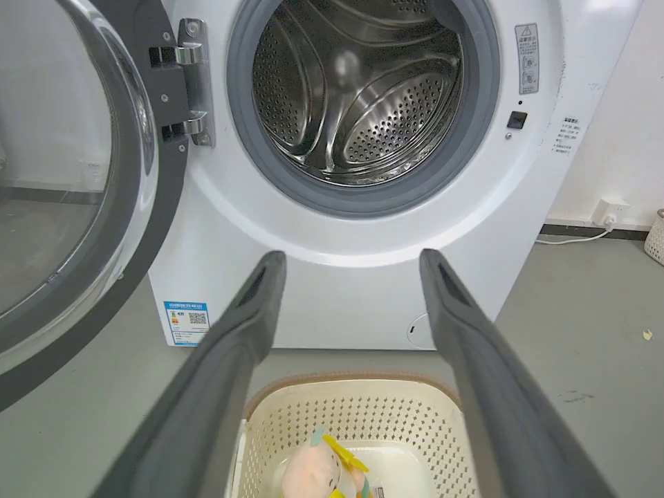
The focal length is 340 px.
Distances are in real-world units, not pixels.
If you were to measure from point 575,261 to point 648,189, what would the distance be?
38.6cm

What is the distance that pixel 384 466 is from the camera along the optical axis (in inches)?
19.97

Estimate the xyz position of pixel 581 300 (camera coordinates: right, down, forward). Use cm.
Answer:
(68.3, 14.4, 86.9)

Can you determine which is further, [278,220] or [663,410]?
[663,410]

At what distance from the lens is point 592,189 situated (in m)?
1.050

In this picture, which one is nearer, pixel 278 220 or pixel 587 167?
pixel 278 220

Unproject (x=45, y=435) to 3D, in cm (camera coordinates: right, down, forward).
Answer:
(-43.3, 28.1, 52.3)

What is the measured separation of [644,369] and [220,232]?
0.928 m

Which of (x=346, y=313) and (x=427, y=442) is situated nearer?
(x=427, y=442)

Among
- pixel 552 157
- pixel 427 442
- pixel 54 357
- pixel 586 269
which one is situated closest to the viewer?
pixel 54 357

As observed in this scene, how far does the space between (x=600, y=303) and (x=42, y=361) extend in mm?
1140

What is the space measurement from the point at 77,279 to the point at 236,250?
220 mm

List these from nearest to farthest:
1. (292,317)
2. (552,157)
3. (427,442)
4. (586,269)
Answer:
1. (552,157)
2. (427,442)
3. (292,317)
4. (586,269)

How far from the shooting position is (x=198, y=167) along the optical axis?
45.5 centimetres

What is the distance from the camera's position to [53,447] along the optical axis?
1.672ft

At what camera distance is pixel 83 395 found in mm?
578

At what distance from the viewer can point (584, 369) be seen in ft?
2.236

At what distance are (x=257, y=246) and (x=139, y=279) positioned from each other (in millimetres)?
156

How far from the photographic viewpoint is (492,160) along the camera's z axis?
45.5 cm

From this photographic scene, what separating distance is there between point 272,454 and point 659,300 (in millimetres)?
1115

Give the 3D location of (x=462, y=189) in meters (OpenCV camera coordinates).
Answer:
(0.189, -0.087, 0.481)

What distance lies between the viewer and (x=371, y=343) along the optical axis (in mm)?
644

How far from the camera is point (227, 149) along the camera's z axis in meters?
0.446
